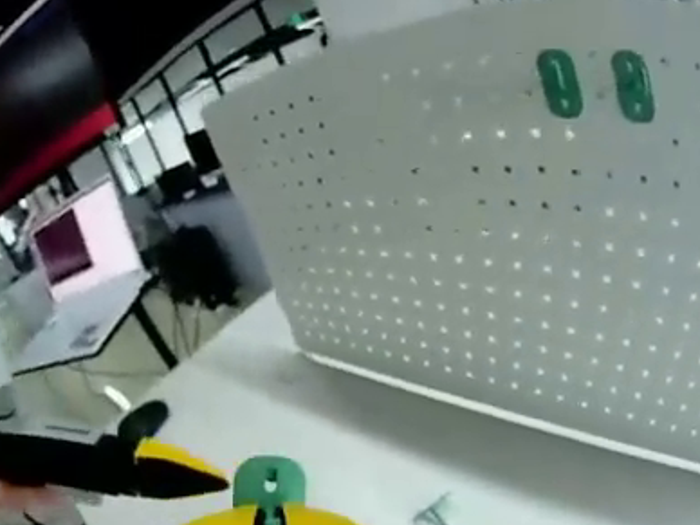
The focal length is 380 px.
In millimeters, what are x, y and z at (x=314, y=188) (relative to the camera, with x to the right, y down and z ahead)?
(-33, -74, 377)

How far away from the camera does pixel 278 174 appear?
1.292 ft

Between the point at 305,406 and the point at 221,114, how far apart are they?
0.367 metres

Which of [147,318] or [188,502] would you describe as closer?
[188,502]

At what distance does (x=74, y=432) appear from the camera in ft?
0.465

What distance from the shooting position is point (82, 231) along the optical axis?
721 mm

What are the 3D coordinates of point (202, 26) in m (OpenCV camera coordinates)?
(-1.477, -2.825, 3.590)

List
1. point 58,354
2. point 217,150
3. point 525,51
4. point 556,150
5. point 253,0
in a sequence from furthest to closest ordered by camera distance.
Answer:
1. point 253,0
2. point 58,354
3. point 217,150
4. point 556,150
5. point 525,51

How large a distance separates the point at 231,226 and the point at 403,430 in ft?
7.307

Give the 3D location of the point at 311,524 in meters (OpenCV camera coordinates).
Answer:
(-0.007, 0.068, 0.083)

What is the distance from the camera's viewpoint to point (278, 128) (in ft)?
1.183

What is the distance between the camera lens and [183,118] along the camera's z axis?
470.0 cm

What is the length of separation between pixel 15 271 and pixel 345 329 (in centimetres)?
517.6

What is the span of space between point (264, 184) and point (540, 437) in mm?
399

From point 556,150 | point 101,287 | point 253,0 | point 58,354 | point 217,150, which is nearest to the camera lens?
point 556,150

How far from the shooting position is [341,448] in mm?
382

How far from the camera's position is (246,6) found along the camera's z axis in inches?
130.77

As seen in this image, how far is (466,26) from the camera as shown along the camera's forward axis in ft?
0.710

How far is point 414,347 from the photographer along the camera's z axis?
1.331ft

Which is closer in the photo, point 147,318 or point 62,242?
point 62,242

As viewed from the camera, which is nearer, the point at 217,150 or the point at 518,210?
the point at 518,210

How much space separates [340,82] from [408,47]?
7.0cm

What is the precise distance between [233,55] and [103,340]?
4.185 meters
